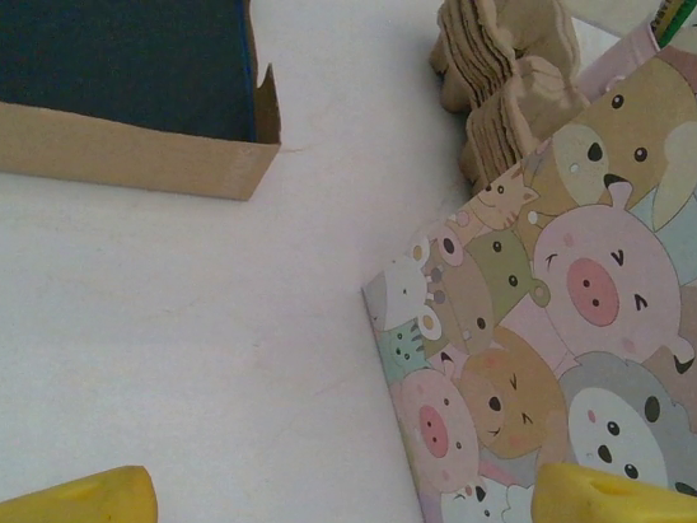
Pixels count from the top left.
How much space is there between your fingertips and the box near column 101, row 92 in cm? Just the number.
27.4

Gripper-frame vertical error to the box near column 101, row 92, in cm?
up by 5.9

